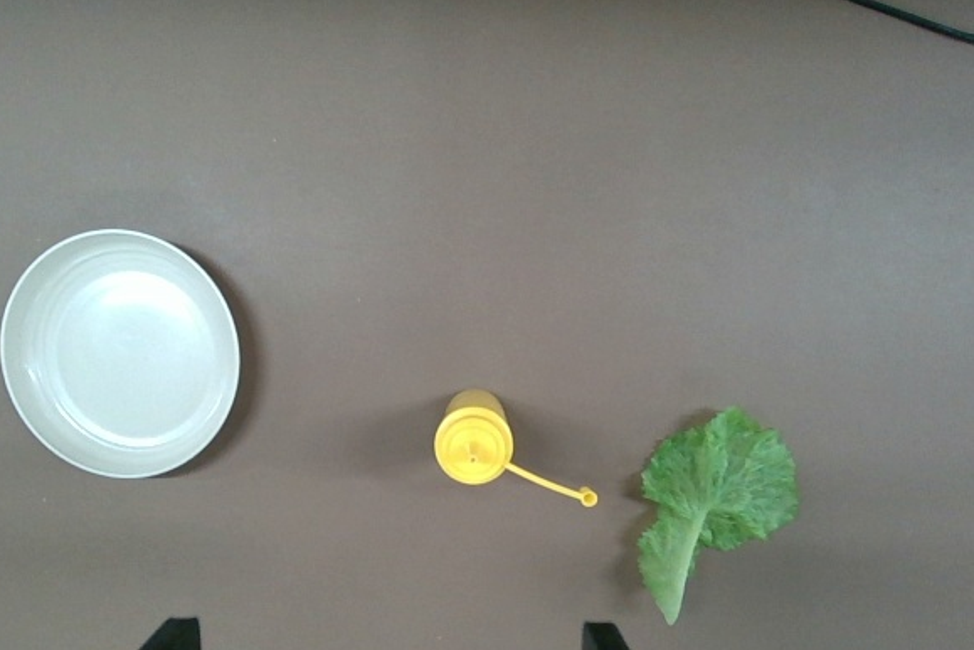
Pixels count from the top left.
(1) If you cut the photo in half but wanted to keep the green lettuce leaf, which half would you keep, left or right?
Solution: Right
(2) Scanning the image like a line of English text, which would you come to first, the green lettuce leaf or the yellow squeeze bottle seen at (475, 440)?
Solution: The yellow squeeze bottle
